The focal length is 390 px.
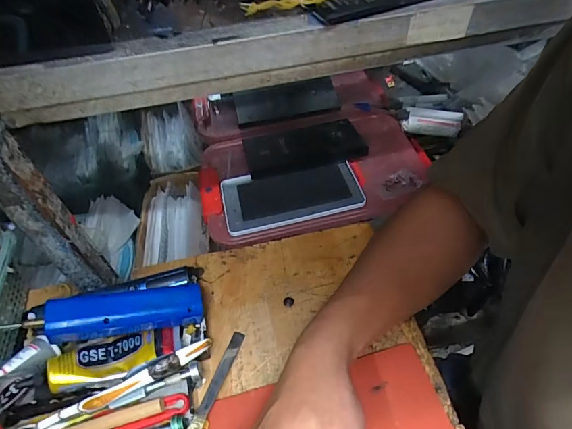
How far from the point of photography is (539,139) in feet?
0.886

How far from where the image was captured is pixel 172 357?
33.4cm

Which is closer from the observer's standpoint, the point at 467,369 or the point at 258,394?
the point at 258,394

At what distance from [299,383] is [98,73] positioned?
0.256 m

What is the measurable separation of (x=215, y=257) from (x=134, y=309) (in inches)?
4.45

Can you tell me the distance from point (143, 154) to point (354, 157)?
0.382 metres

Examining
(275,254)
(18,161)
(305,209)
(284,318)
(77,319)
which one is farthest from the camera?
(305,209)

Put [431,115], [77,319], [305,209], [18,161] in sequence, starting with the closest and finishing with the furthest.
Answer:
[18,161] → [77,319] → [305,209] → [431,115]

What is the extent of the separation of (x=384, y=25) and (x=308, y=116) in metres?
0.334

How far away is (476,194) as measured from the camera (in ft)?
1.094

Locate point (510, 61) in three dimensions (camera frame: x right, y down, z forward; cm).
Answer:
(29.2, -19.7, 51.4)

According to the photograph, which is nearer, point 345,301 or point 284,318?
point 345,301

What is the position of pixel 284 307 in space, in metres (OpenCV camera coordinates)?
(-0.001, 0.096, 0.393)

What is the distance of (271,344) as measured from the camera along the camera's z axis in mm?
367

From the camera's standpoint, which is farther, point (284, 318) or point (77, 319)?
point (284, 318)

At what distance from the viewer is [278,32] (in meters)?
0.281

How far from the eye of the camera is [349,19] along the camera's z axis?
0.280 metres

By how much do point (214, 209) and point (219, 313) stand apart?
0.558 feet

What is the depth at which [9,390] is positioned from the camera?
0.322 m

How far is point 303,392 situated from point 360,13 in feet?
0.867

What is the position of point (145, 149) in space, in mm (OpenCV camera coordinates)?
(-248, -113, 697)

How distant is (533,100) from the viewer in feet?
0.902

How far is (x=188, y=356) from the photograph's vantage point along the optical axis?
33.7 cm
